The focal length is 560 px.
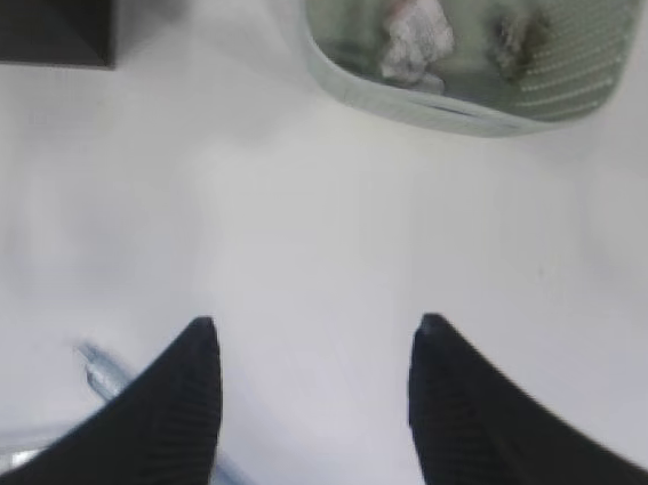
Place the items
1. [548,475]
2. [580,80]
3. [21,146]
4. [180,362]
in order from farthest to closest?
[21,146] > [580,80] > [180,362] > [548,475]

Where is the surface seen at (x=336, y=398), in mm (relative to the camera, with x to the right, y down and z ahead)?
(7, 89, 326)

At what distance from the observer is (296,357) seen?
0.324 meters

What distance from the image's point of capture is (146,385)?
0.297 ft

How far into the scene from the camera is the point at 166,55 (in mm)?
315

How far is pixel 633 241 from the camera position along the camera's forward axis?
343 mm

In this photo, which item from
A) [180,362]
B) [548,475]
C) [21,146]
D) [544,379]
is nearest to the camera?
[548,475]

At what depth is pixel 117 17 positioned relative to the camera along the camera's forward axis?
0.313 meters

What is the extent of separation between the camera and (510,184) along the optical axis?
33.5cm

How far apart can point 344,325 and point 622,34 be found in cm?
20.2

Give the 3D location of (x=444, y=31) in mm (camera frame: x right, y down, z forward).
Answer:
(68, -119, 313)

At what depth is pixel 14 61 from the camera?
29.7 centimetres

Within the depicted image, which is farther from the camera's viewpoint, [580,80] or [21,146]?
[21,146]

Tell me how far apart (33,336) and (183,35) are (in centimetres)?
18.6

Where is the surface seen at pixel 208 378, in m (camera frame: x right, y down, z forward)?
(-0.021, 0.025, 0.105)

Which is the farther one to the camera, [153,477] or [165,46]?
[165,46]

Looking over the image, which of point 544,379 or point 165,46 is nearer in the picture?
point 165,46

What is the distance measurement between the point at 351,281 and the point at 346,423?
3.19 inches

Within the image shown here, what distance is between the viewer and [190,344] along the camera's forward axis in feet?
0.342

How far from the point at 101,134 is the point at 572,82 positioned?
0.825ft

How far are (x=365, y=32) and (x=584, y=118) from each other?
0.136m

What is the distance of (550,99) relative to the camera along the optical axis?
292 millimetres

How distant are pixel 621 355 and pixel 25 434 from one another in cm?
34.1
